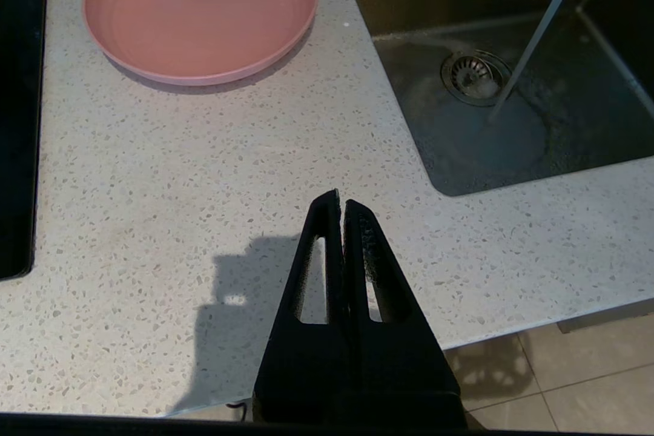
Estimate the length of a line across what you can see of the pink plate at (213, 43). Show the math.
True span: about 16.8 cm
Opposite edges: (96, 43), (297, 43)
Span in pixels = 297 - 96 = 201 px
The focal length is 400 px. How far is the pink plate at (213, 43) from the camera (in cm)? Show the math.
Distance from the camera = focal length * true span / span in pixels = 400 * 16.8 / 201 = 33.4 cm
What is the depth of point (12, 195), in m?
0.287
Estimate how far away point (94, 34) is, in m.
0.327
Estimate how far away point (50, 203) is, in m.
0.288
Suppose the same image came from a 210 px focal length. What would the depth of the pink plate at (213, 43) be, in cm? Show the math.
Distance from the camera = focal length * true span / span in pixels = 210 * 16.8 / 201 = 17.6 cm
